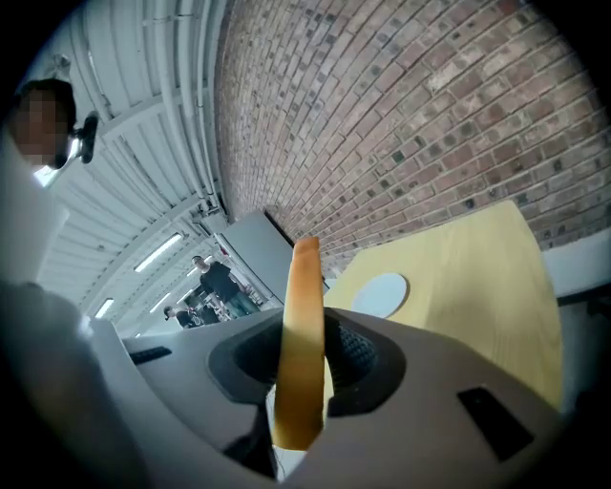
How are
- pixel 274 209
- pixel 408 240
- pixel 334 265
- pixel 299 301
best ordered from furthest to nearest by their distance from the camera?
pixel 274 209
pixel 334 265
pixel 408 240
pixel 299 301

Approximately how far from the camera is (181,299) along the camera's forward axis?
392.6 cm

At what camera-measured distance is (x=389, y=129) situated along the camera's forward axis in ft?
1.380

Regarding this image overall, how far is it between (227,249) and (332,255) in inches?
41.22

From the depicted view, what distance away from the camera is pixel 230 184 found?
2.019 metres

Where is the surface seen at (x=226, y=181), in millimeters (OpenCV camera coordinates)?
(-1275, -951, 2064)

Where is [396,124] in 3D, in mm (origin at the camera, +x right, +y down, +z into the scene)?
(331, -426, 392)

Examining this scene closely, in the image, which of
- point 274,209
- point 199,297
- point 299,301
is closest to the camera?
point 299,301

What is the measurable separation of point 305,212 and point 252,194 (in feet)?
2.939

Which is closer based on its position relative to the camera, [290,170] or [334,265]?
[290,170]

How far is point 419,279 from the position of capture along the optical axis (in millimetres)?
281

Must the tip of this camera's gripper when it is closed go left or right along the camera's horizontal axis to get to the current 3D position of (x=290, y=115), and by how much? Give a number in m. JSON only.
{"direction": "left", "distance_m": 0.078}

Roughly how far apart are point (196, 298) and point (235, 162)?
15.951 feet

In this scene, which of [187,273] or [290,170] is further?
[187,273]

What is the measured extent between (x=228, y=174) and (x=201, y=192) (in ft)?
2.397

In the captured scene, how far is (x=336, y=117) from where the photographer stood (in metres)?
0.520

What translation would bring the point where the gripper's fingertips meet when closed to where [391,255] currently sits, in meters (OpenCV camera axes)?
(0.302, -0.003, 0.348)

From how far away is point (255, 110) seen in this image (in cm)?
76.7

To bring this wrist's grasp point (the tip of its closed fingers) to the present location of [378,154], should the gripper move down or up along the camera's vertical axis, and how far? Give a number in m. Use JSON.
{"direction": "up", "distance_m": 0.417}

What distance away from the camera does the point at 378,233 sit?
78.3 cm

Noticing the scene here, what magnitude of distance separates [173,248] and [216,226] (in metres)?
1.538

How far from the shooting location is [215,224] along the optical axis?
12.177 feet

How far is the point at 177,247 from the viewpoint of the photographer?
139.63 inches

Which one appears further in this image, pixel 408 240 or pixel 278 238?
pixel 278 238

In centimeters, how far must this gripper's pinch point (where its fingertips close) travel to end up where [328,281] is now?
170.4

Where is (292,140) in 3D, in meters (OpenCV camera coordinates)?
(-0.081, -0.600, 0.765)

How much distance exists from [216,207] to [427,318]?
3.600 metres
